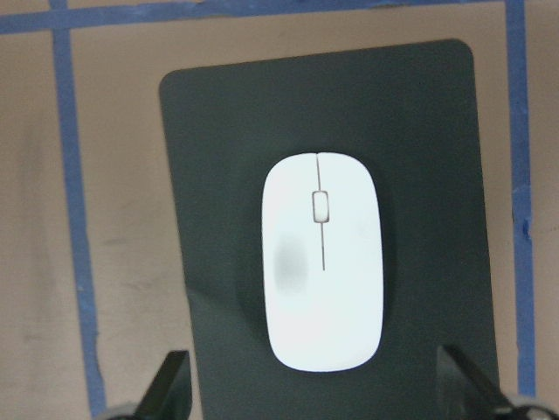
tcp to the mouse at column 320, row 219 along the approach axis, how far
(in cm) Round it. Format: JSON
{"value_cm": 4}
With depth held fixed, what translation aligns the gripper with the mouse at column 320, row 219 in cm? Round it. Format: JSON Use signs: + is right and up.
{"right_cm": 1, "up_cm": 5}
